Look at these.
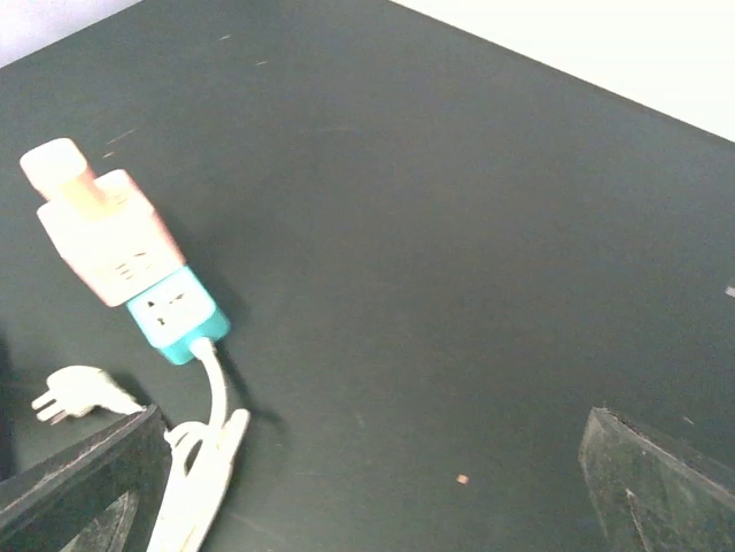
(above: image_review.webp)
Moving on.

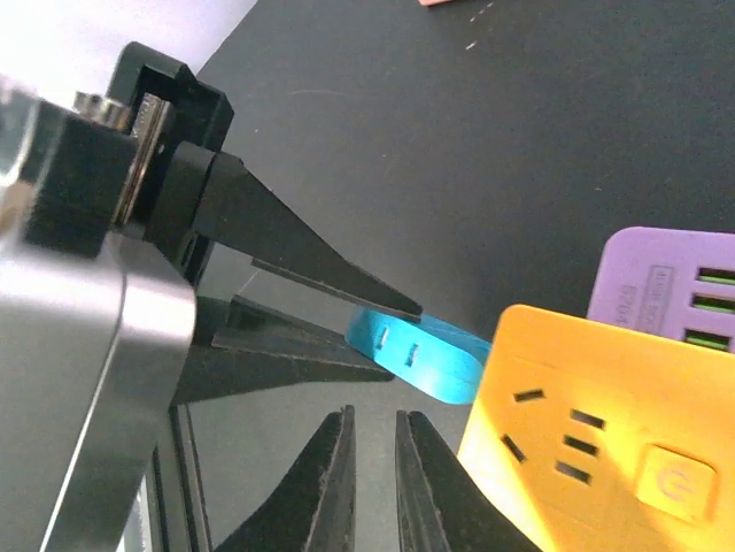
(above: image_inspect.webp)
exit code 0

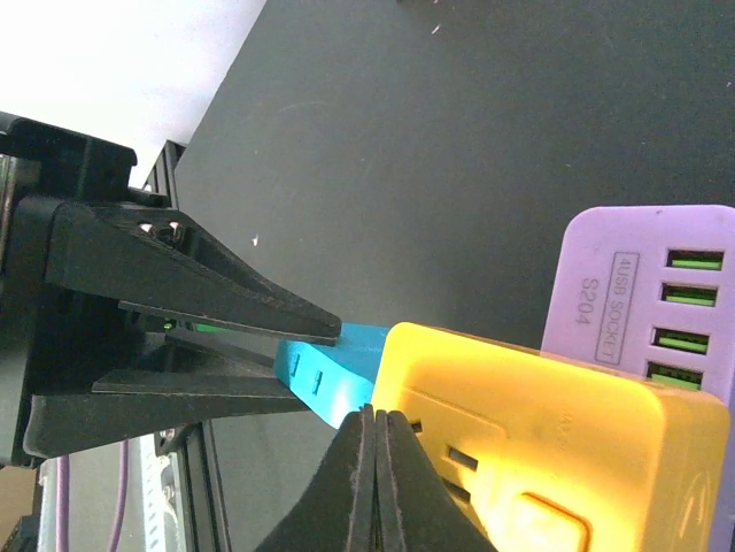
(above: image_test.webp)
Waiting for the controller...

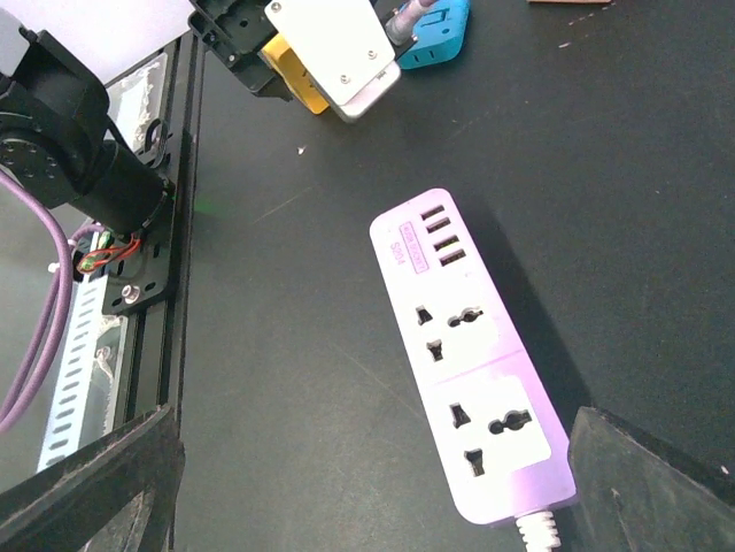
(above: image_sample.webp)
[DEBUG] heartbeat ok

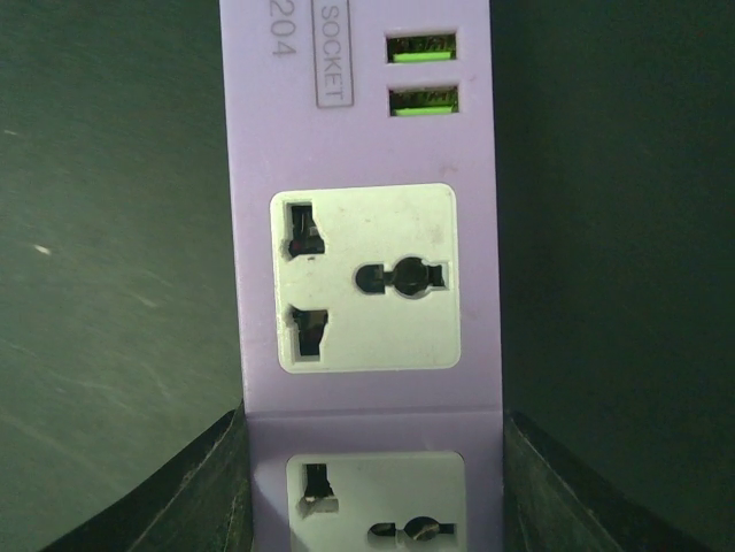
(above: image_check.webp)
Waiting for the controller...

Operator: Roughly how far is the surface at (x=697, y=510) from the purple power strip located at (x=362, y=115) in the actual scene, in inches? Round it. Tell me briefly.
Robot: 5 in
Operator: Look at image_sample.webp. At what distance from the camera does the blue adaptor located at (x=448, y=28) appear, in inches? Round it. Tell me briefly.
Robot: Approximately 13 in.
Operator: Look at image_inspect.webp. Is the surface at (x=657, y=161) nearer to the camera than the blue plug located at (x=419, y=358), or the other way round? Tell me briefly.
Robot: The blue plug located at (x=419, y=358), I think.
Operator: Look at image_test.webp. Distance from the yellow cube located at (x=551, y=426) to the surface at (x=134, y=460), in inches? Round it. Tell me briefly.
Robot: About 18 in apart.
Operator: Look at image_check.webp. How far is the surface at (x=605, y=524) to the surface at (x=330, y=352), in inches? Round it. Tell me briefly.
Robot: Somewhere around 2 in.
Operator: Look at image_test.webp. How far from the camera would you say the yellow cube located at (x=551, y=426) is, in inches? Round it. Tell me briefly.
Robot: It's roughly 3 in from the lens.
